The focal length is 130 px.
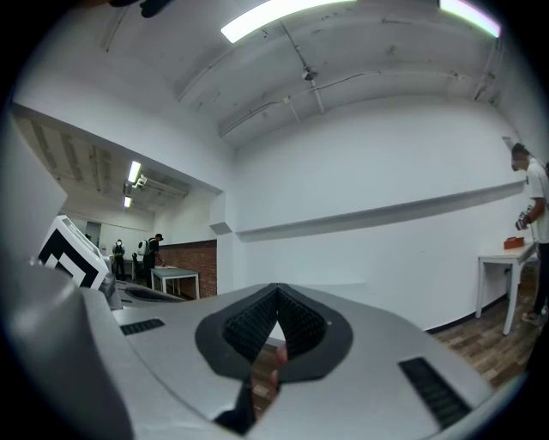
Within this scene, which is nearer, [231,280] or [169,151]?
[169,151]

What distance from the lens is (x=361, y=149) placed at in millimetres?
1263

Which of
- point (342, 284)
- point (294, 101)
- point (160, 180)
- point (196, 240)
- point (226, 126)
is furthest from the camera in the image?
point (160, 180)

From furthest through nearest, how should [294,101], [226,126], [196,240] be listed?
[196,240] → [226,126] → [294,101]

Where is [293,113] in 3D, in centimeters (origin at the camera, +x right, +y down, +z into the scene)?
(25.8, -154.8, 155.3)

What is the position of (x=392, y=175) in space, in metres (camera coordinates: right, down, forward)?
(1.231, -0.471, 1.059)

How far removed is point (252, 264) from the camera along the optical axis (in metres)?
1.849

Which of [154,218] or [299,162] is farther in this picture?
[154,218]

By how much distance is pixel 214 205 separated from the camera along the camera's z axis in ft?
6.704

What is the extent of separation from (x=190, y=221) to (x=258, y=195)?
2138 mm

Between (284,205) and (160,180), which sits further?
(160,180)

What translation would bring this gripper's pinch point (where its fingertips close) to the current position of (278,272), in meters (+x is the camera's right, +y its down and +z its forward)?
(0.039, 0.636, 1.527)

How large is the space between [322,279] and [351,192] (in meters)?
1.023

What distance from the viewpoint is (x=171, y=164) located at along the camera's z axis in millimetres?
1276

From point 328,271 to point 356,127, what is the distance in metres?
1.844

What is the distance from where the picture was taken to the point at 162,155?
3.840 feet

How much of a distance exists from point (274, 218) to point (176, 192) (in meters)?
3.398

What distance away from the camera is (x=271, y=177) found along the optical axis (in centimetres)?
180.2

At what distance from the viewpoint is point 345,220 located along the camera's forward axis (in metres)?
1.364

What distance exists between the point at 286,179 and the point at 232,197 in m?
0.943

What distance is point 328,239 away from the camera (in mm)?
1416

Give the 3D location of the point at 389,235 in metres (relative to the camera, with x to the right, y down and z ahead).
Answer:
(1.188, 0.155, 1.107)

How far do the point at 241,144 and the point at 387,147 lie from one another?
92.39 inches

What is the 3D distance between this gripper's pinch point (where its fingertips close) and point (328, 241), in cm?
145.2

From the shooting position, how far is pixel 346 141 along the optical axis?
4.473ft

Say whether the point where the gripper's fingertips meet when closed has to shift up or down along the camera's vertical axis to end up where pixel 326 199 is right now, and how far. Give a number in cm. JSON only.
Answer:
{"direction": "up", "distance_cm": 28.0}

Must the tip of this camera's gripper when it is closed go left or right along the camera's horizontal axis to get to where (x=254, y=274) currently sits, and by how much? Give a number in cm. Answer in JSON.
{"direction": "left", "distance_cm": 30.9}
